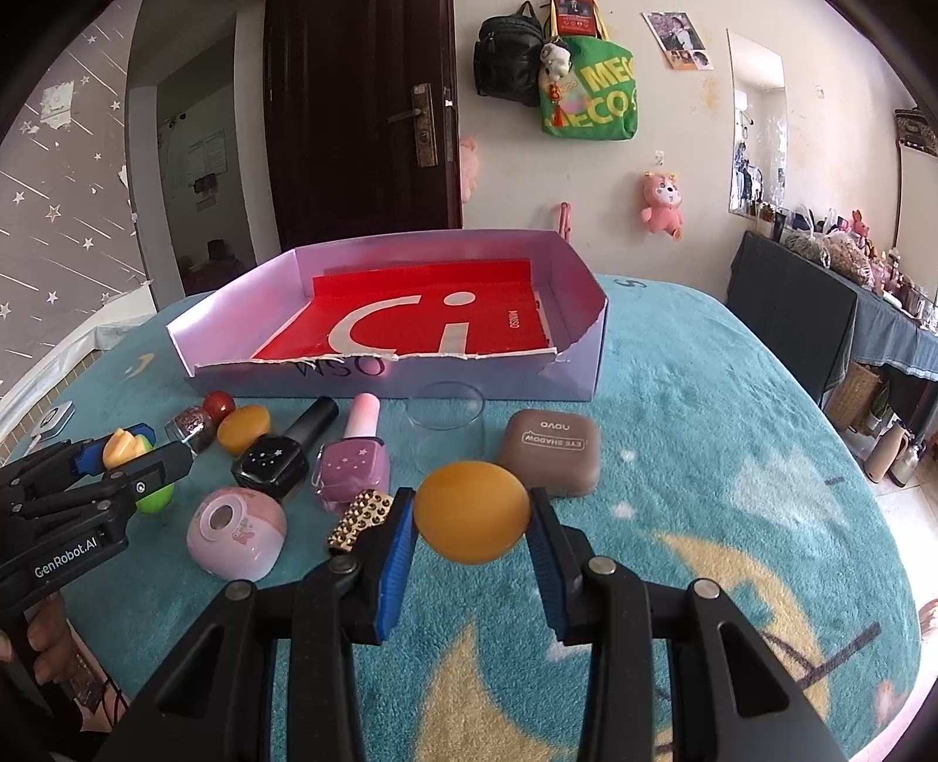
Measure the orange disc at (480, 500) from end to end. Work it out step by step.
True size: about 3.4 cm
Edge pixels: (433, 548), (509, 472)
Size in pixels = sqrt((509 - 433)^2 + (548 - 472)^2) = 107 px
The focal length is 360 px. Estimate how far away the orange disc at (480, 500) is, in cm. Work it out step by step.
Distance = focal length * true size / size in pixels = 360 * 3.4 / 107 = 11.4 cm
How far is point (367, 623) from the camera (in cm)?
6.1
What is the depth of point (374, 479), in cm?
15.0
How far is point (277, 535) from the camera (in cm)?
12.9
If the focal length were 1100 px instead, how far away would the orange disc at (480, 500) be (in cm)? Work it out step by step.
Distance = focal length * true size / size in pixels = 1100 * 3.4 / 107 = 35.0 cm
